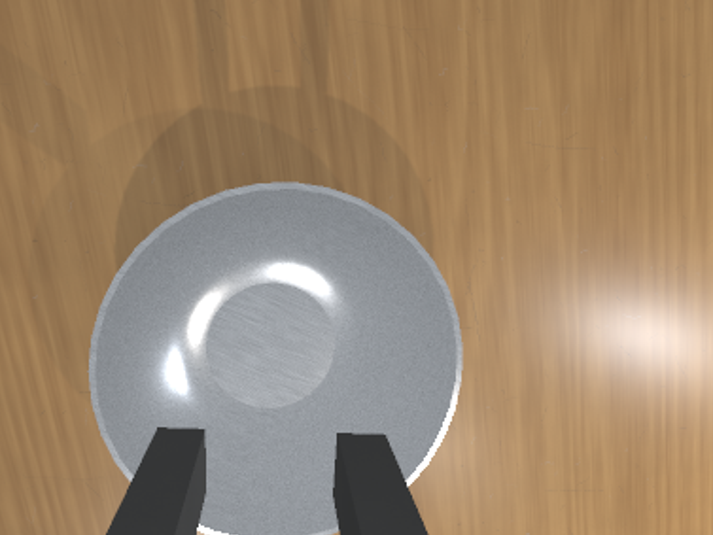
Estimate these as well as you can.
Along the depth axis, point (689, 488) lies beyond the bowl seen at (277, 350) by 101 mm.
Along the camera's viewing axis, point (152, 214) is 237 mm out.
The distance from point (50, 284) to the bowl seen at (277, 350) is 135 mm.
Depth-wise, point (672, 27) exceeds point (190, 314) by 78 mm.
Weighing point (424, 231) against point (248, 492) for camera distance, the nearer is point (248, 492).
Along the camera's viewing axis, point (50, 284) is 222 mm out.
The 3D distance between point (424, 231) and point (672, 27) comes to 186 mm.
